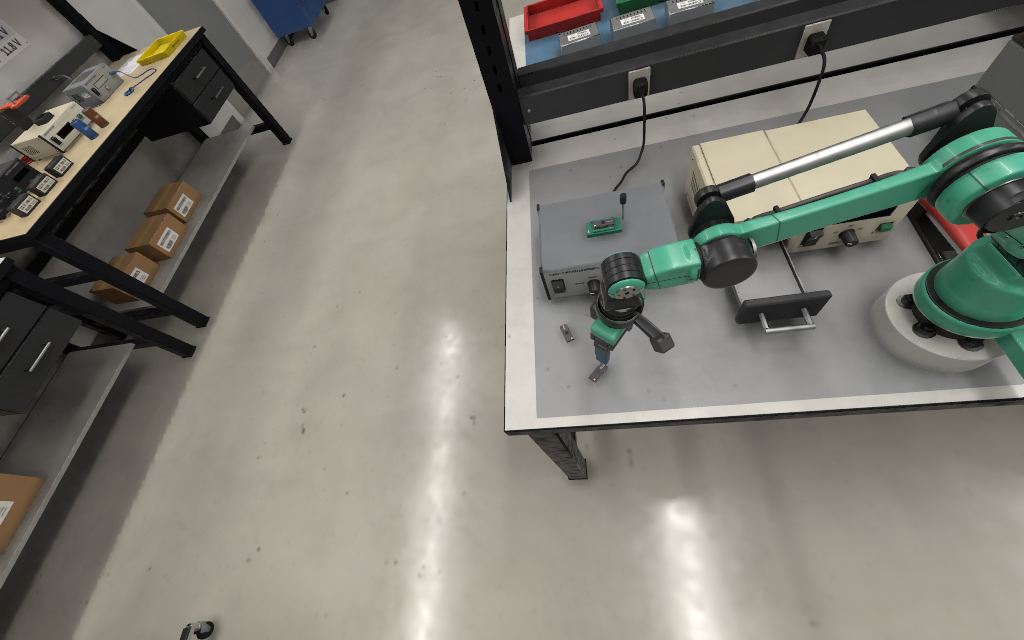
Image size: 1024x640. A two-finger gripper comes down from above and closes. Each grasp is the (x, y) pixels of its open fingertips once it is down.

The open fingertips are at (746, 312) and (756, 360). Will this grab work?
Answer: No

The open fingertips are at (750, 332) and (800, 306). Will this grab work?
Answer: No

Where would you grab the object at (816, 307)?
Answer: [[768, 295], [794, 344]]

